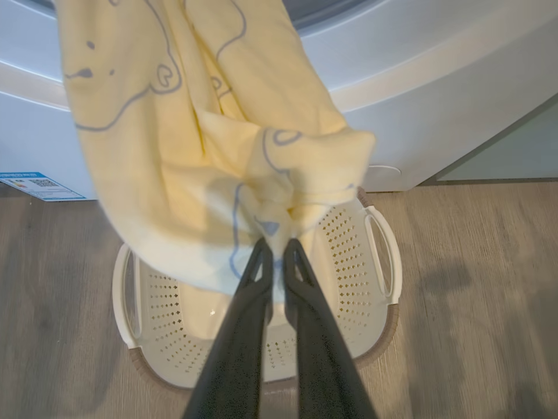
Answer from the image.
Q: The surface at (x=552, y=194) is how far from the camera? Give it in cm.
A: 56.6
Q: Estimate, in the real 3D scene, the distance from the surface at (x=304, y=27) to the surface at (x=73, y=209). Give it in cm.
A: 49.7
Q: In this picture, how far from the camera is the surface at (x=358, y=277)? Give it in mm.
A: 373
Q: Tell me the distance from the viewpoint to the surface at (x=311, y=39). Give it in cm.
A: 19.0
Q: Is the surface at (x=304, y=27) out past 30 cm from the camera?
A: No.
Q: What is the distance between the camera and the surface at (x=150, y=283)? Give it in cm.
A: 35.8
